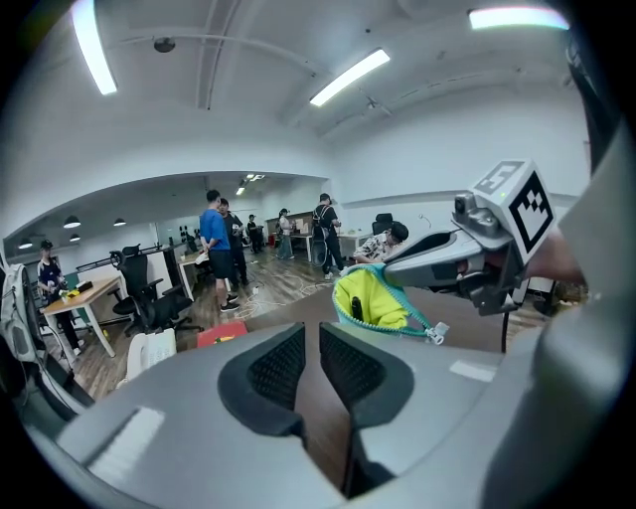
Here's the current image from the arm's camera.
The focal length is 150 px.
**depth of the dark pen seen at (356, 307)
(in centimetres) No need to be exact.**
Its depth is about 17 centimetres.

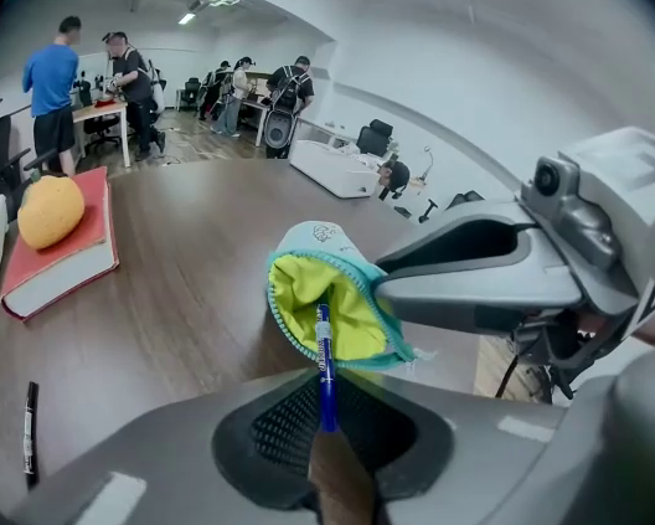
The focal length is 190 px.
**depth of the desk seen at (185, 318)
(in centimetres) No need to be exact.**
Its depth is about 17 centimetres.

